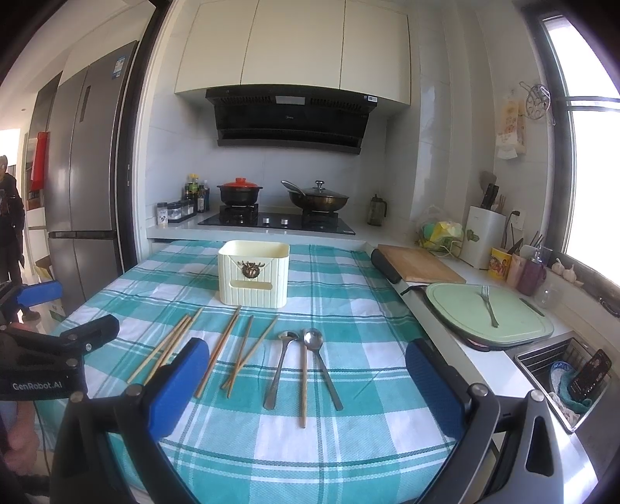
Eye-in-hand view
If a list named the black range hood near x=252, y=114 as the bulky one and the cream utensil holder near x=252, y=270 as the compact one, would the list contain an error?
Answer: No.
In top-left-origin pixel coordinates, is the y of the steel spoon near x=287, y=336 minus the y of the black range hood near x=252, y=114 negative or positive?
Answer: Positive.
